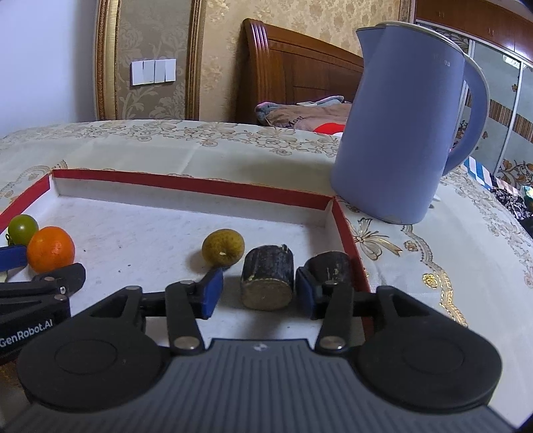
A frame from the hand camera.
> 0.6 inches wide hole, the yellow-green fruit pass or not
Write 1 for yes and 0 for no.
0
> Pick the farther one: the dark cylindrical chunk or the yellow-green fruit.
the yellow-green fruit
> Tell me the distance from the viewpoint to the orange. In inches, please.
5 inches
